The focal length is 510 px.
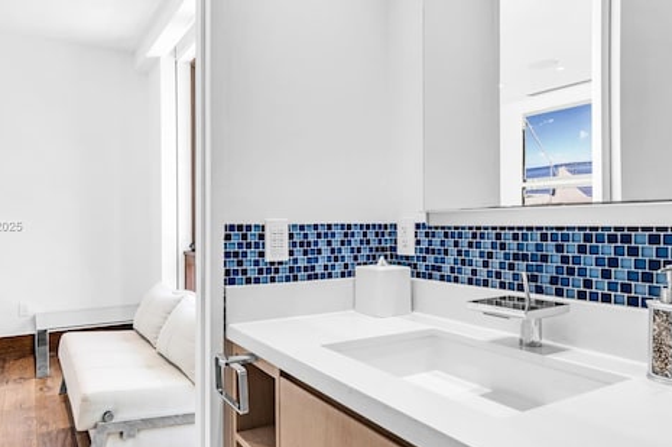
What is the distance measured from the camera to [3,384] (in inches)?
125

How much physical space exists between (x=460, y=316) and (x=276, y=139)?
0.66 metres

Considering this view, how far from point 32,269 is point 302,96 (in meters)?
3.41

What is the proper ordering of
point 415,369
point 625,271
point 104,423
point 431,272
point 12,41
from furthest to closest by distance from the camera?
point 12,41 → point 104,423 → point 431,272 → point 415,369 → point 625,271

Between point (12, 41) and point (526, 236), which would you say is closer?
point (526, 236)

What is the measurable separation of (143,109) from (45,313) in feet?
6.02

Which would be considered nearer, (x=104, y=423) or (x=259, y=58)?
(x=259, y=58)

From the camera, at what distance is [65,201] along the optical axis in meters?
3.98

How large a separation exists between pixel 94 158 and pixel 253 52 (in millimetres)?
3268

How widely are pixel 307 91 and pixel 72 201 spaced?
10.9 feet

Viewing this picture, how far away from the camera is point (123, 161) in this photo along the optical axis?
4.19 m

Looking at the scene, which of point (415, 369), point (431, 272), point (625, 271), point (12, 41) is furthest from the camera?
point (12, 41)

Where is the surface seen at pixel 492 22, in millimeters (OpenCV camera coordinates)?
(386, -501, 1315)

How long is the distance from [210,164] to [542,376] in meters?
0.88

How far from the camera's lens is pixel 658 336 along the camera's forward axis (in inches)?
33.4

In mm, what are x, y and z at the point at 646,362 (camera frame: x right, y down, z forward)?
(556, 250, 964)

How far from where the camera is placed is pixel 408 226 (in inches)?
59.4

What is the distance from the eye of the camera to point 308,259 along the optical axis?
1392 mm

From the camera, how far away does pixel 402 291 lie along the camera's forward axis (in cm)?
139

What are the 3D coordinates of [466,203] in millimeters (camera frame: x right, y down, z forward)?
(329, -51, 1337)

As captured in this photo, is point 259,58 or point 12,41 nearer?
point 259,58

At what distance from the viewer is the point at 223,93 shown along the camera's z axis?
129cm

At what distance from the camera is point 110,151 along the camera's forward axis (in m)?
4.13
